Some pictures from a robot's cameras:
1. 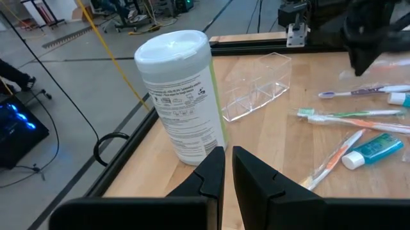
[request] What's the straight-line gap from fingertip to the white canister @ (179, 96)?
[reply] About 0.183 metres
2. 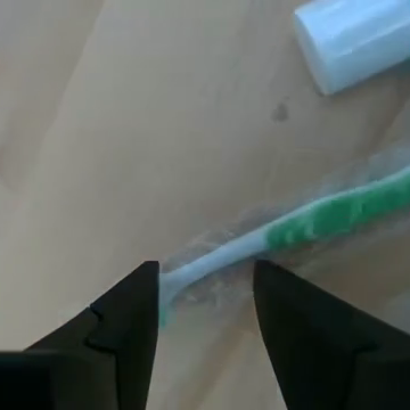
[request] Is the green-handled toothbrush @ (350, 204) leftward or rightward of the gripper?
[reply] Right
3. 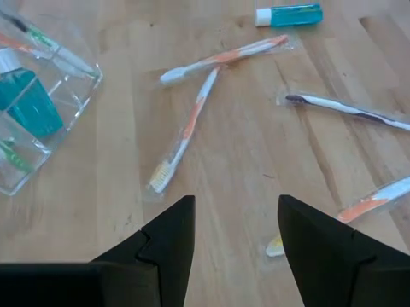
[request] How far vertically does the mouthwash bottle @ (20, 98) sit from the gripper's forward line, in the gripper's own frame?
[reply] 0.017 metres up
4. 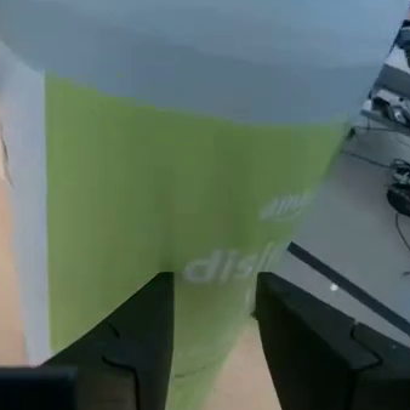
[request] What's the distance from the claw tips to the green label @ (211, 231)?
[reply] About 0.019 metres
